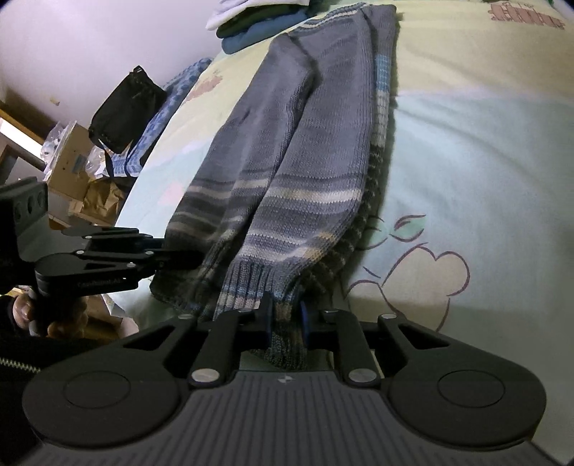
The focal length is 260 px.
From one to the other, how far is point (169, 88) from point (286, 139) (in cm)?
74.7

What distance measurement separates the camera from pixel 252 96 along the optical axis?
0.310 metres

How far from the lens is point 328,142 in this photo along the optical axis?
205 mm

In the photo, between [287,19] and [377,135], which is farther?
[287,19]

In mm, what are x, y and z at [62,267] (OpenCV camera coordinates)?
(-167, 26, 148)

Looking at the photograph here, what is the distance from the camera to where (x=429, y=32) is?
218mm

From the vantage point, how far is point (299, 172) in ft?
0.667

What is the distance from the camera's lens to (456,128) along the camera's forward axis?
162 millimetres

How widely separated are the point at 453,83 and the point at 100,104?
1.666 m

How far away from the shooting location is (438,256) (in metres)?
0.140

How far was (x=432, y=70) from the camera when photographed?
0.194m

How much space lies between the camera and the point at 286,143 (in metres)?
0.223

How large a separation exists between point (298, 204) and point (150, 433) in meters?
0.167

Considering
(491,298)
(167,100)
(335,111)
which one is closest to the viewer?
(491,298)

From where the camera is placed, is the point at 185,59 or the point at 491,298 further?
the point at 185,59

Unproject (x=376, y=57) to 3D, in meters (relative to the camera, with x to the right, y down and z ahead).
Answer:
(0.093, -0.178, 0.218)

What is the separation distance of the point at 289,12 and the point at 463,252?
50.7 centimetres

